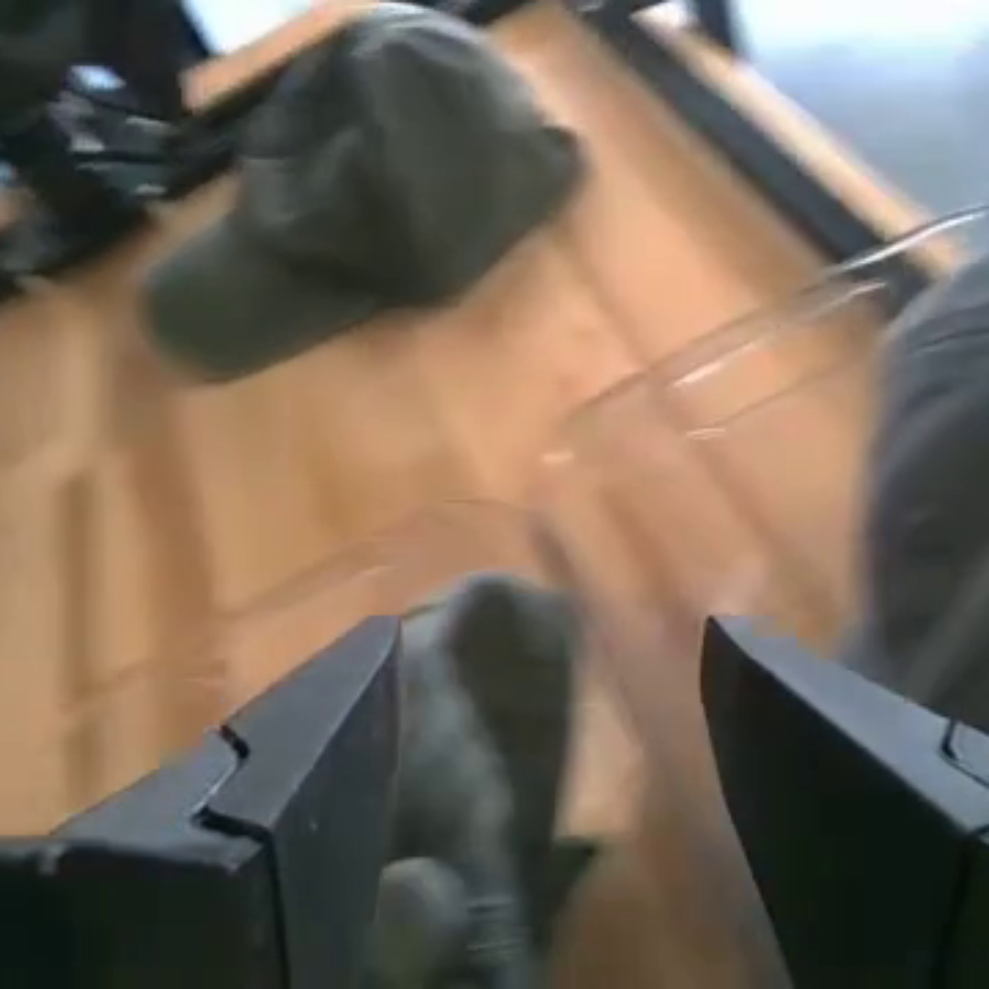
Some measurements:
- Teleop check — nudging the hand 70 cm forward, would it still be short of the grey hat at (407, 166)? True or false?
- False.
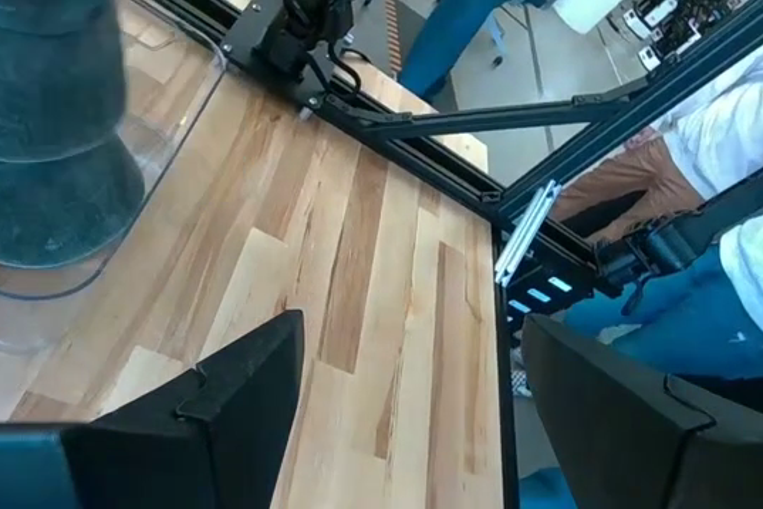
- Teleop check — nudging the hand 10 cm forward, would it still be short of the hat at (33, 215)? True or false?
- True.
